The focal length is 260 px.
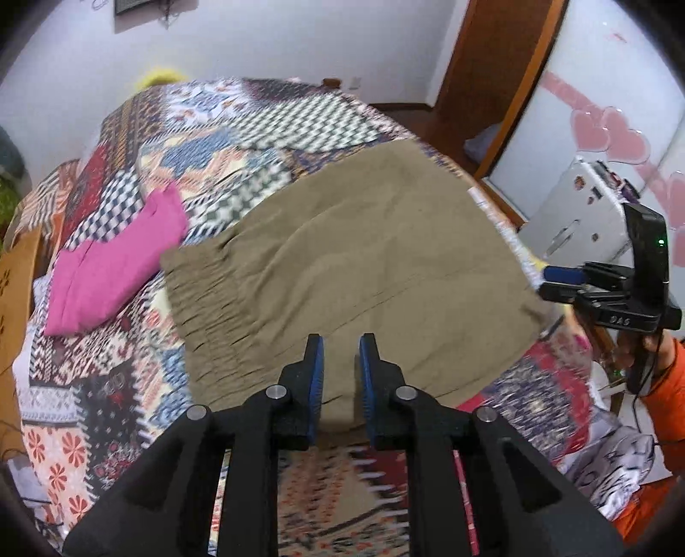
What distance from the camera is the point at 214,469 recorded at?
0.170 ft

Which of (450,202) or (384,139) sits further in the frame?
(384,139)

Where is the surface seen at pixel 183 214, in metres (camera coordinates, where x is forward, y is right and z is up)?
(0.275, -0.199, 0.075)

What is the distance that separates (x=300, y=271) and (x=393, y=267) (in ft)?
0.235

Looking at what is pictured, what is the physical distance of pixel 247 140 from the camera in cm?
34.6

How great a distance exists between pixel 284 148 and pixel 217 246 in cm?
24.1

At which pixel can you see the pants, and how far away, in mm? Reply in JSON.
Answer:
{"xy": [351, 266], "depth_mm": 191}

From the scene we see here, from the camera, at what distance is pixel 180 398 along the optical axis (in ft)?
0.490

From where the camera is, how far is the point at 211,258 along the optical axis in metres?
0.193

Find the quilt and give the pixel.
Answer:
[240, 129]

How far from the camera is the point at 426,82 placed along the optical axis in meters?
1.748

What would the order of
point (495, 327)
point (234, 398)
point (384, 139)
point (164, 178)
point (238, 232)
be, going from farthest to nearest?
1. point (384, 139)
2. point (164, 178)
3. point (238, 232)
4. point (495, 327)
5. point (234, 398)

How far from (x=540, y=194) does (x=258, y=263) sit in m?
1.405

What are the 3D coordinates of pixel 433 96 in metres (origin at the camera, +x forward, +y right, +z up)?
(1.854, 0.790, 1.595)

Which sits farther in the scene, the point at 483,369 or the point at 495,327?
the point at 495,327

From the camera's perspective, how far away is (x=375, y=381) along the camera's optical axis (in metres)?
0.085

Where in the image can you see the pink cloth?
[116,266]

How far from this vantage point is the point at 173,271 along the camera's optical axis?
17.2 centimetres

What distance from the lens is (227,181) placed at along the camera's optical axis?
1.007ft

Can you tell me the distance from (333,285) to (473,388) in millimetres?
122
